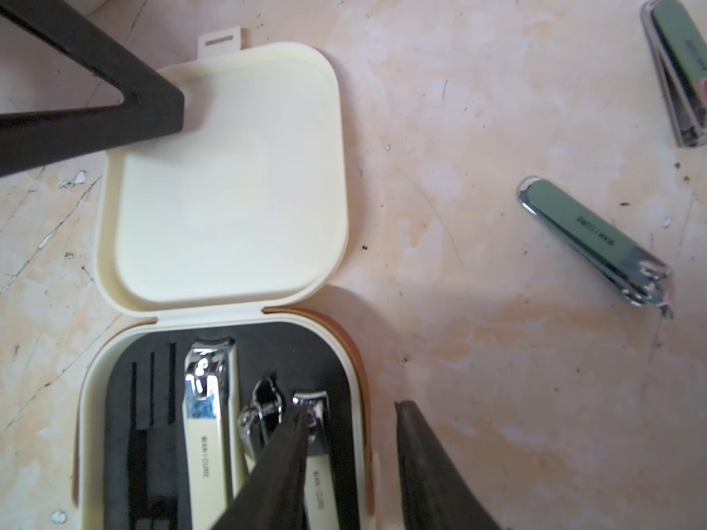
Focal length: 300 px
**Which has more distance from the camera: point (521, 19) or the small clipper @ (320, 476)?**
Point (521, 19) is farther.

**How far is the green clipper @ (597, 238) located from the small clipper @ (320, 476)?**
It comes to 12.5cm.

**Could you estimate how far the cream case @ (88, 412) is from the camera?**
Somewhere near 11.4cm.

**distance the cream case @ (88, 412) and the large clipper @ (208, 412)**
Just about 5.2cm.

**does the camera sit more than 20cm from the green clipper @ (597, 238)**
No

**distance camera the large clipper @ (208, 412)**
I'd say 10.6cm.

**What's the depth of point (62, 144) in this frame?**
Roughly 9.4cm from the viewpoint.

**Based on this photo, what's the distance between point (524, 207) and point (62, 144)?**
Approximately 16.6cm.

